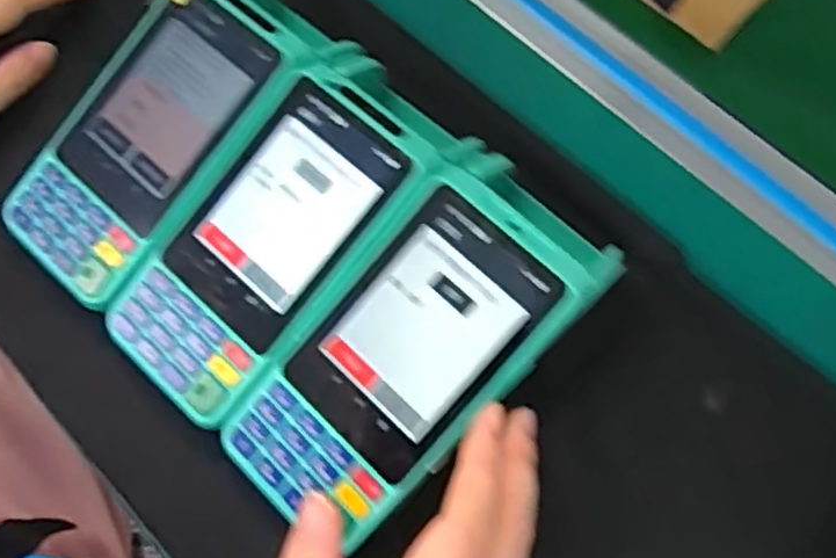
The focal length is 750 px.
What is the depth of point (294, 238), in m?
0.309
